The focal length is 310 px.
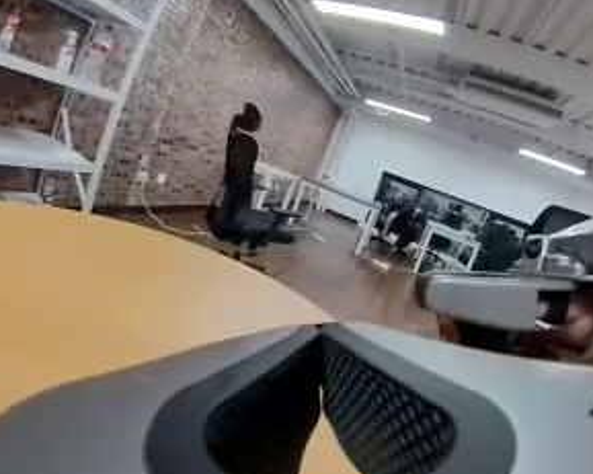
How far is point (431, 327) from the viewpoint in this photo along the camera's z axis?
8.817ft

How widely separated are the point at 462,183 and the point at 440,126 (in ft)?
3.056

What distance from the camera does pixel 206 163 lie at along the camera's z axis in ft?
10.497

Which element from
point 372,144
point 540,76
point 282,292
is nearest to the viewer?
point 282,292

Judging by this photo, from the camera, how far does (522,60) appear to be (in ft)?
6.934

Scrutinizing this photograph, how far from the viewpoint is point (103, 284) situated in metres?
0.495

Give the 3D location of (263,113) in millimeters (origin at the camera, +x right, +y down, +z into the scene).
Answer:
(-429, -1547, 3674)

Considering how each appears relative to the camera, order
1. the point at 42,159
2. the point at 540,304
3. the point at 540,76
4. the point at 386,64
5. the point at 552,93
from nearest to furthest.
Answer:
the point at 540,304 < the point at 42,159 < the point at 540,76 < the point at 552,93 < the point at 386,64

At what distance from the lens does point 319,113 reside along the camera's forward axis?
5071mm

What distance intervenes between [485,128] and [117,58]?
4584 mm

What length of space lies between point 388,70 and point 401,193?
1.862m

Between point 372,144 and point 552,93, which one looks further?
point 372,144

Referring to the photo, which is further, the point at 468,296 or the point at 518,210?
the point at 518,210

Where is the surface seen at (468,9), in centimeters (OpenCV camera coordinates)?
(153.4, -193.5, 198.9)

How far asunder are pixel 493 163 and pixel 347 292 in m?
3.064

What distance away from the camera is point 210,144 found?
10.199 feet

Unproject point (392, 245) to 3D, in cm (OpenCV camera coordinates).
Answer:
(147.6, 15.5, 466.8)

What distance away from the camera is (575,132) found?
3.112 meters

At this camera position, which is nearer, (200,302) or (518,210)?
(200,302)

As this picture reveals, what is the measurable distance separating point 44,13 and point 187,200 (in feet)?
7.180

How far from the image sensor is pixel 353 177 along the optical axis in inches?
183.95

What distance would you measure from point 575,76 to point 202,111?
11.837ft

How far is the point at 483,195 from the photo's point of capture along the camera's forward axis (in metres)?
4.104
